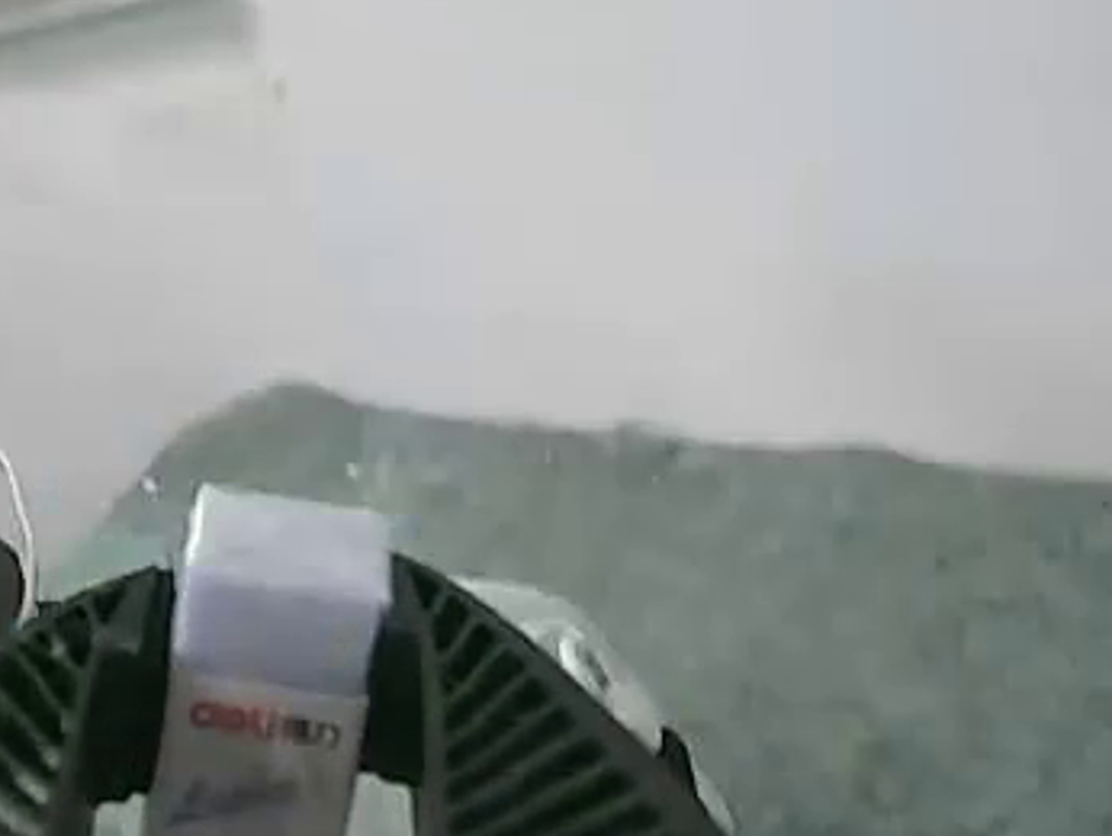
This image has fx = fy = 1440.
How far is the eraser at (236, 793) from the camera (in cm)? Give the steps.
Actual span ≈ 1.7 cm
Edge pixels: (152, 782), (349, 810)
Span in the image = √((349 - 152)² + (810 - 782)²) = 199 px
Distance = focal length · actual span / span in the image = 1440 · 1.7 / 199 = 12.3 cm
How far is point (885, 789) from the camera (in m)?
0.413
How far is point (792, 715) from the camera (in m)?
0.448
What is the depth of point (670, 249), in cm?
53.8
